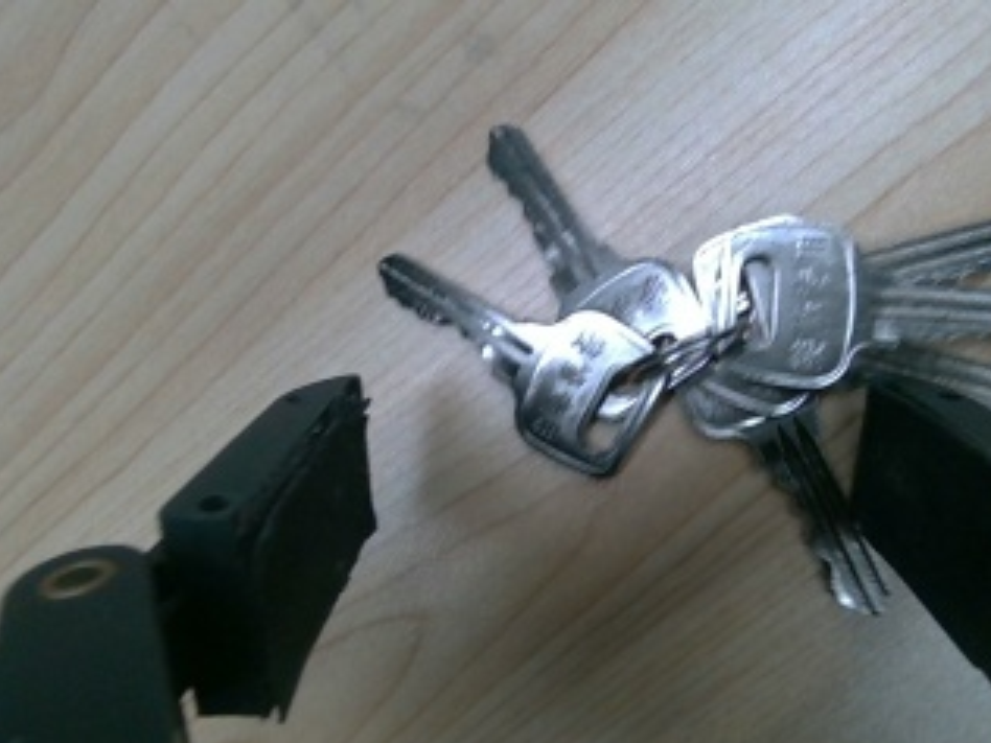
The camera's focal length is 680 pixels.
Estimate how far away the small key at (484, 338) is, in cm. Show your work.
True size ≈ 4.8 cm
Opposite edges: (387, 290), (648, 421)
Size in pixels = sqrt((648 - 387)^2 + (421 - 290)^2) = 292 px
Depth = focal length * true size / size in pixels = 680 * 4.8 / 292 = 11.2 cm
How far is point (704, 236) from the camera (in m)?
0.106
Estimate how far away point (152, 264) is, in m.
0.122
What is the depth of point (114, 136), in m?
0.125
